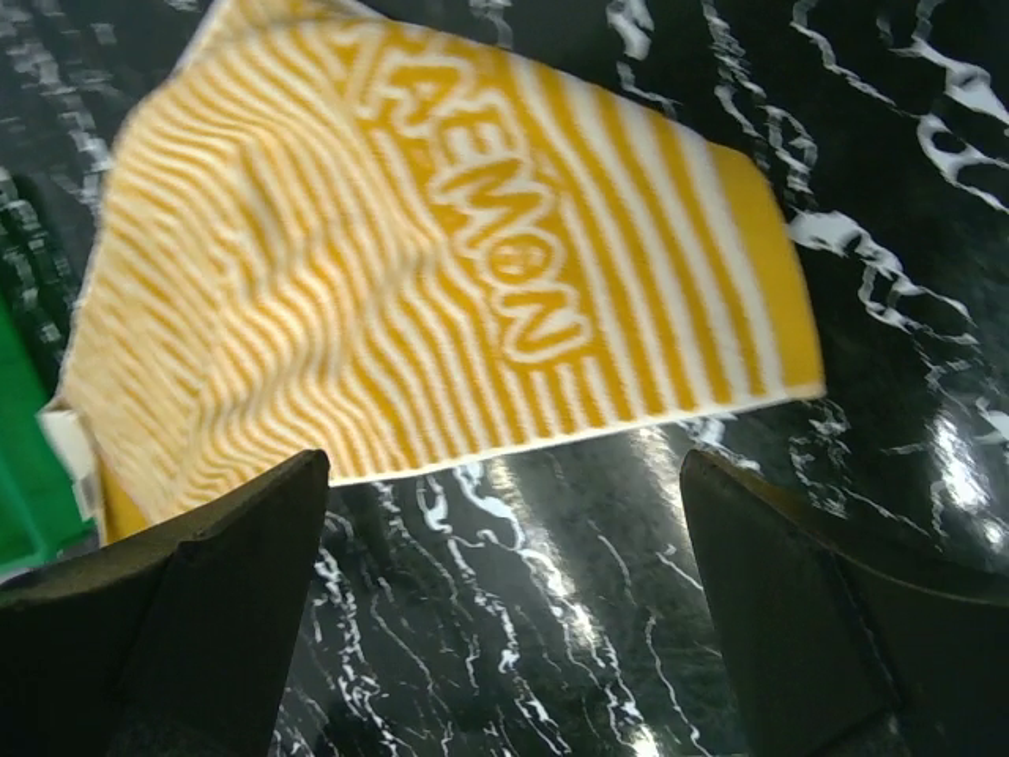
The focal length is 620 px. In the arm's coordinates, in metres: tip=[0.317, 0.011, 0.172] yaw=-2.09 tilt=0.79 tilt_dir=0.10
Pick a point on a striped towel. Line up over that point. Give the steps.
Striped towel: at (398, 248)
Spot straight below the gripper: (677, 353)
Gap right in the picture ≈ -0.154 m
Gap up in the picture ≈ 0.044 m
Picture right, in the arm's axes = (cos(yaw), sin(yaw)) = (cos(-2.09), sin(-2.09)) = (-0.496, -0.868)
Picture up, in the arm's axes = (-sin(yaw), cos(yaw)) = (0.868, -0.496)
Move = gap right × picture right + gap up × picture up = -0.154 × (-0.496, -0.868) + 0.044 × (0.868, -0.496) = (0.115, 0.112) m
Goal = tip + move = (0.317, 0.011) + (0.115, 0.112) = (0.432, 0.123) m
Length of the move = √(0.115² + 0.112²) = 0.161 m
Lined up before moving (within 0.02 m)? 0.161 ≥ 0.02, so no
